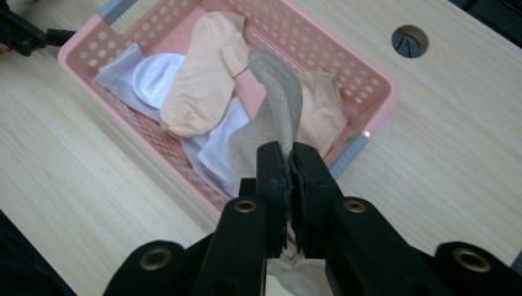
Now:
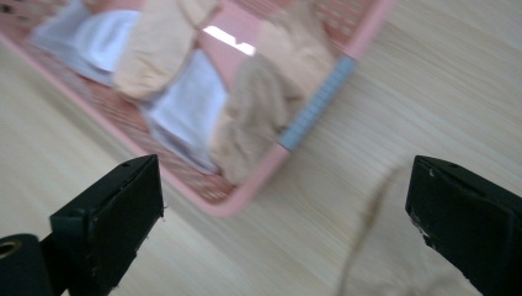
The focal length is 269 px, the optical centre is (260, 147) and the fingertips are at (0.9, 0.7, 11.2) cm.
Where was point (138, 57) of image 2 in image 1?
[185, 101]
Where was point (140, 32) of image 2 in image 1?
[186, 77]
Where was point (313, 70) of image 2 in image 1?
[328, 127]
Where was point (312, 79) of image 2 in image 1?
[327, 135]
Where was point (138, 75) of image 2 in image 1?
[185, 117]
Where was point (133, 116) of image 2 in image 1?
[177, 150]
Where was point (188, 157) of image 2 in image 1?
[223, 191]
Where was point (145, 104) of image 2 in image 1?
[187, 140]
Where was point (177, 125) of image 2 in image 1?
[218, 165]
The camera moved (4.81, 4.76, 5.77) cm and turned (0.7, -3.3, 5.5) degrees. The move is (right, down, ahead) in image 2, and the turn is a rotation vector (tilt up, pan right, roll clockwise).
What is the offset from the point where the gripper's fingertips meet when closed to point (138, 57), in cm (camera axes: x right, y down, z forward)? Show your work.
Match in image 1: (185, 101)
Lens distortion: small
With the camera's turn undone = (185, 101) rotated by (-0.7, 3.3, -5.5) degrees = (198, 112)
Parallax in x = 198 − 138 = 60 px
Pixels from centre = 198 − 260 = -62 px
Depth = (focal length × move right − pixels from centre × move ahead) / parallax = (269 × 4.81 − (-62) × 5.77) / 60 = (1293.89 − (-357.74)) / 60 = 1651.63 / 60 = 27.5 cm
Right of the camera ≈ -12.6 cm
Down from the camera ≈ -9.3 cm
Offset = (right, down, depth) − fingertips = (-12.6, -9.3, 27.5) − (0.9, 0.7, 11.2) = (-13.5, -10.0, 16.3) cm
Between the fingers? no
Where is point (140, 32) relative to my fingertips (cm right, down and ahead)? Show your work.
Match in image 1: (186, 77)
Lens distortion: small
With the camera's turn undone = (186, 77) rotated by (-0.7, 3.3, -5.5) degrees = (197, 88)
Parallax in x = 197 − 140 = 57 px
Pixels from centre = 197 − 260 = -63 px
Depth = (focal length × move right − pixels from centre × move ahead) / parallax = (269 × 4.81 − (-63) × 5.77) / 57 = (1293.89 − (-363.51)) / 57 = 1657.4 / 57 = 29.1 cm
Right of the camera ≈ -13.1 cm
Down from the camera ≈ -12.6 cm
Offset = (right, down, depth) − fingertips = (-13.1, -12.6, 29.1) − (0.9, 0.7, 11.2) = (-14.0, -13.3, 17.9) cm
Between the fingers? no
